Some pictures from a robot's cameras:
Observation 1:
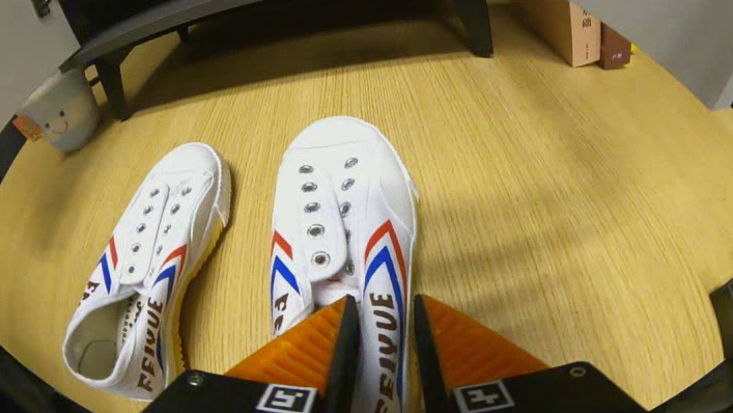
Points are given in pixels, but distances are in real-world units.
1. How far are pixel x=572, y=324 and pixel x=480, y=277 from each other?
about 2.3 inches
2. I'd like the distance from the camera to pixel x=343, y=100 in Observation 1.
about 10.0 inches
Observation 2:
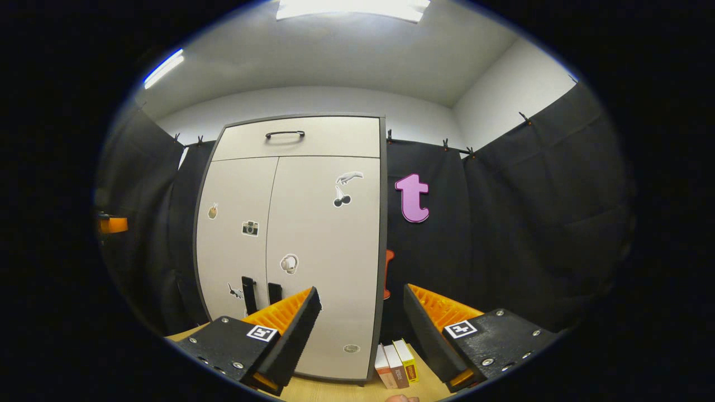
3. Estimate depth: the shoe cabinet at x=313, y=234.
about 14.6 inches
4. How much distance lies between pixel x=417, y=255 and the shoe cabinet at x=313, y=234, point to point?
about 23.6 inches
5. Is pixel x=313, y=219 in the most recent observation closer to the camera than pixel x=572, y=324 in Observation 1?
nope
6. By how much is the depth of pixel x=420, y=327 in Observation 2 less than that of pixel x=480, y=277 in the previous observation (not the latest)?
3.0 inches
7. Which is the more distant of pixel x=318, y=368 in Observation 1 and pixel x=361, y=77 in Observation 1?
pixel x=361, y=77 in Observation 1
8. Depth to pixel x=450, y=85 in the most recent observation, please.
about 56.8 inches
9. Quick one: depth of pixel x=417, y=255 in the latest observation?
about 31.2 inches
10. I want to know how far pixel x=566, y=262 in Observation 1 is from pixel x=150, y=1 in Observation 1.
about 19.6 inches
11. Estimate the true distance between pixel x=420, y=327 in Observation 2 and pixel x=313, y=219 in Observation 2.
about 13.0 inches
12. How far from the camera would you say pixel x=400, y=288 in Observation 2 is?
about 29.3 inches
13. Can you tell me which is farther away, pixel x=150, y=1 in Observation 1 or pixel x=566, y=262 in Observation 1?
pixel x=150, y=1 in Observation 1
